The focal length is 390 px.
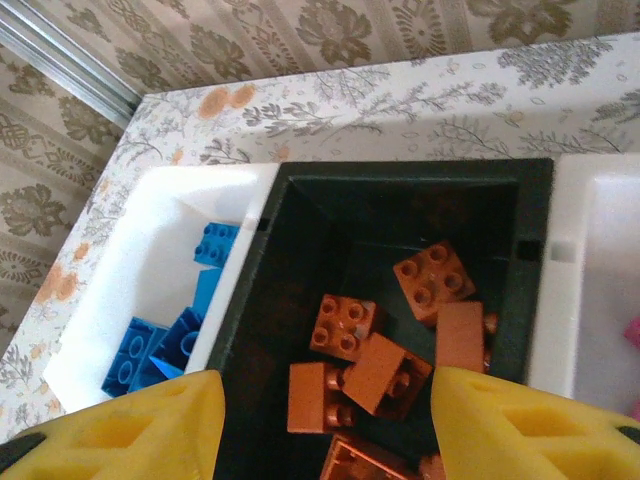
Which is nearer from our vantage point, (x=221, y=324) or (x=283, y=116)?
(x=221, y=324)

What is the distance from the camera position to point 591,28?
0.779 ft

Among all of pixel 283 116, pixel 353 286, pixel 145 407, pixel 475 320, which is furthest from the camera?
pixel 283 116

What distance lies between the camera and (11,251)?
46.8 cm

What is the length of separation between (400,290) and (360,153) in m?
0.11

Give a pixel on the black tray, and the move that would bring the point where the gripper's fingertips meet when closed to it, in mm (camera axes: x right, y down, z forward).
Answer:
(400,170), offset (31, -64, 67)

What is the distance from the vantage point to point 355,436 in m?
0.19

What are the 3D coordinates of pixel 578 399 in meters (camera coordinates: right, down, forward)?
(0.107, 0.067, 0.162)

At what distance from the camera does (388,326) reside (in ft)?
0.70

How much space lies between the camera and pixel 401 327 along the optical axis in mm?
210

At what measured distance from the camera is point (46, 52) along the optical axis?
1.484 feet

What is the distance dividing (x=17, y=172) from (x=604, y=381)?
1.923ft

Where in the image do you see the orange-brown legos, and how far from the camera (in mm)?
(385, 370), 172 mm

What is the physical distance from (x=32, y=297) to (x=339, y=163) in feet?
1.65

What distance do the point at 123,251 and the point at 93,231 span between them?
0.21 meters

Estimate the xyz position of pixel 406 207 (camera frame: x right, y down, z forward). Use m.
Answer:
(0.038, -0.015, 0.179)

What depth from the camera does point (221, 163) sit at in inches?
13.96

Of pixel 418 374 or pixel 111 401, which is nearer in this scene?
pixel 111 401

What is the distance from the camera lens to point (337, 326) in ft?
0.67
